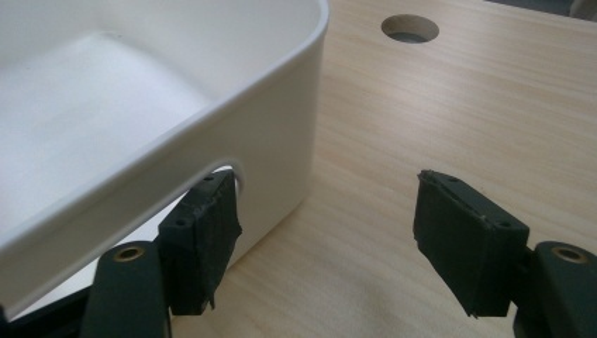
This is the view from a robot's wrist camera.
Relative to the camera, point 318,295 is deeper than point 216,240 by 64 millimetres.
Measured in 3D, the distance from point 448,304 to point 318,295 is 58 millimetres.
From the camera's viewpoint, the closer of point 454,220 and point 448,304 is point 454,220.
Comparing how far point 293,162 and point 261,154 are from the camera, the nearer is point 261,154.
